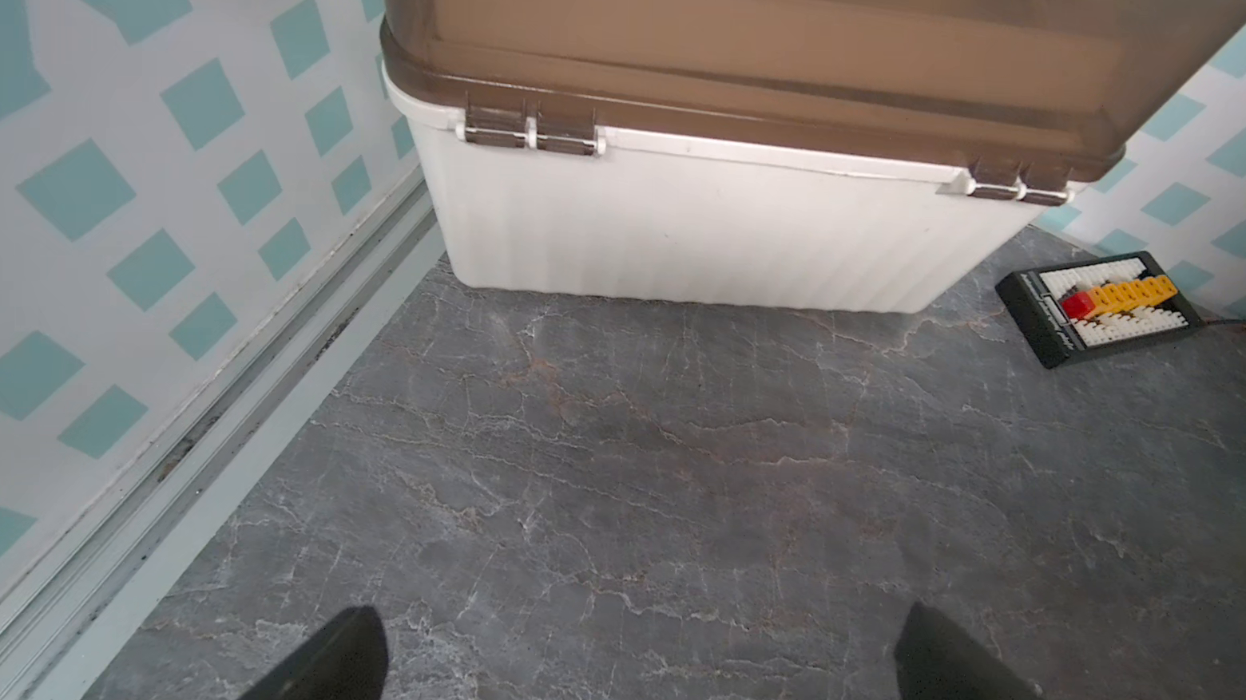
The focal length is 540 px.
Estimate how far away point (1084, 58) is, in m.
0.203
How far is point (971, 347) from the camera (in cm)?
36.3
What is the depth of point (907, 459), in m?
0.315
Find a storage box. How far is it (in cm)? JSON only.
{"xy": [689, 237], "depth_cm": 27.2}
